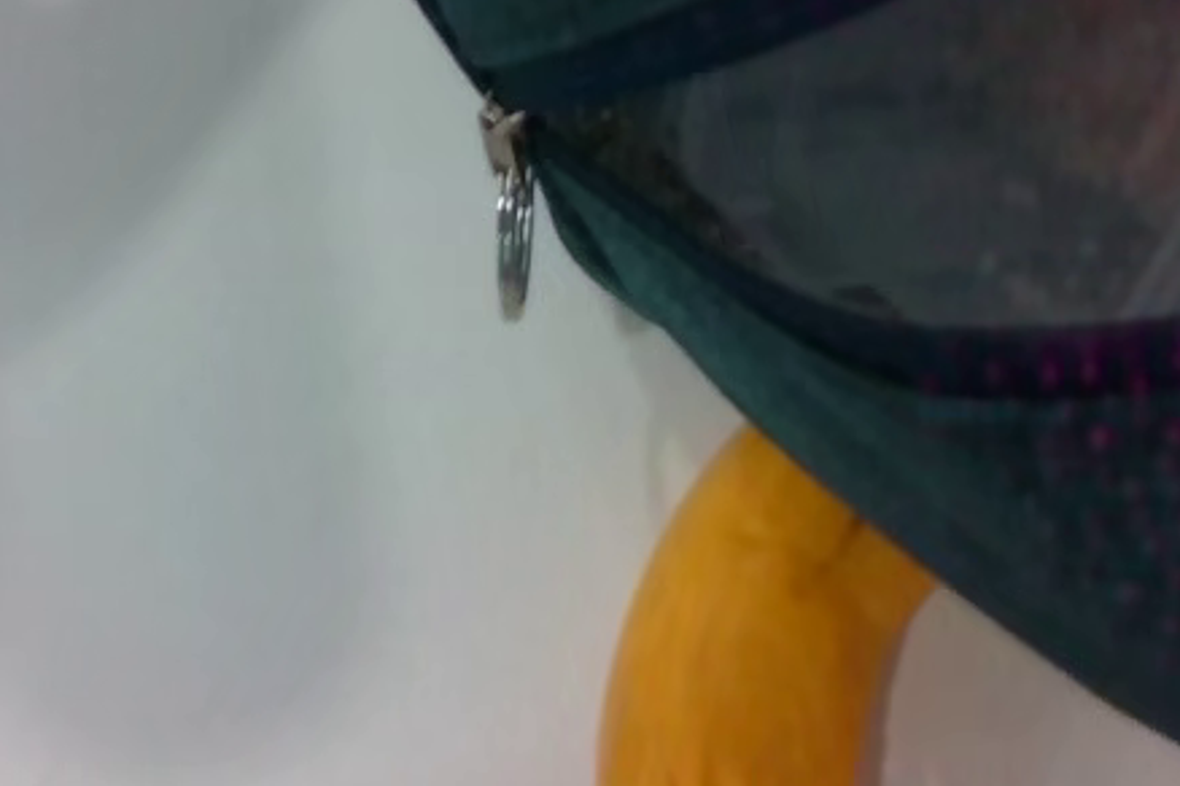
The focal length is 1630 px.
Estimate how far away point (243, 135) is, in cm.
29.2
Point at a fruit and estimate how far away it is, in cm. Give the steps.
Location: (742, 779)
Endpoints: (605, 710), (864, 760)
Apparent span = sqrt((864 - 605)^2 + (760 - 710)^2) = 264 px
Actual span: about 3.9 cm
Depth = focal length * actual span / apparent span = 1630 * 3.9 / 264 = 24.1 cm
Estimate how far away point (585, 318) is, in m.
0.276
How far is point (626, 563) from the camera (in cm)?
26.7
